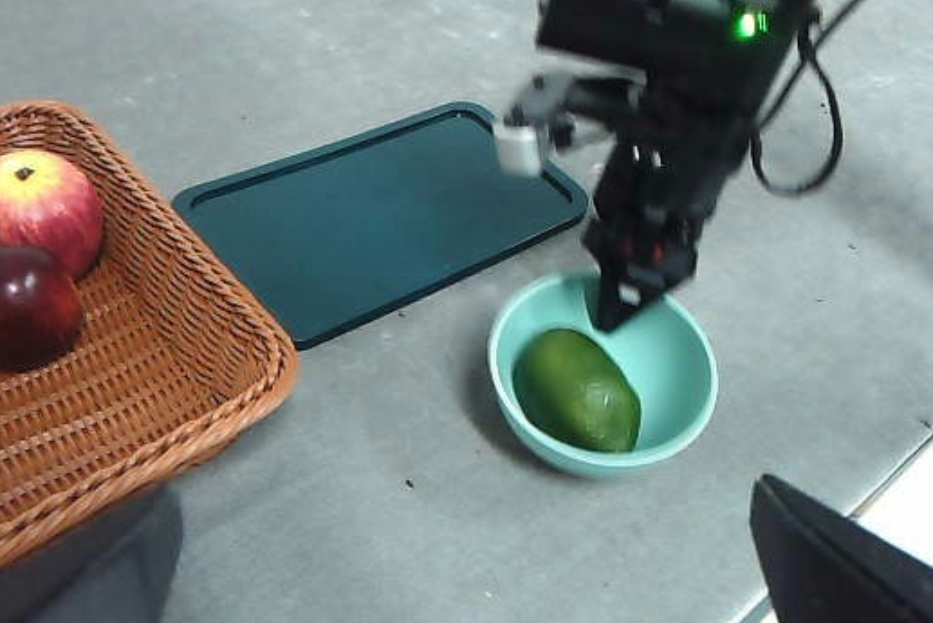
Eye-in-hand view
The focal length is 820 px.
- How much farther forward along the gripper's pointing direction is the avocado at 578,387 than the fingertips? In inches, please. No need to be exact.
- 11 inches
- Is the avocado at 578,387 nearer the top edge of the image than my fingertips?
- Yep
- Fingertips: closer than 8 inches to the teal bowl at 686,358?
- Nope
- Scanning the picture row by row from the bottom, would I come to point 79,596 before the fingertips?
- Yep
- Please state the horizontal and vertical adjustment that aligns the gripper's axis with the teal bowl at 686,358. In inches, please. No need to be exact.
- 5 inches right, 5 inches down
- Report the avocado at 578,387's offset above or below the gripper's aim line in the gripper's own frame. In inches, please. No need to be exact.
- 5 inches down
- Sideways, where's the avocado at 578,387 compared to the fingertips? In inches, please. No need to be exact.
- 2 inches right
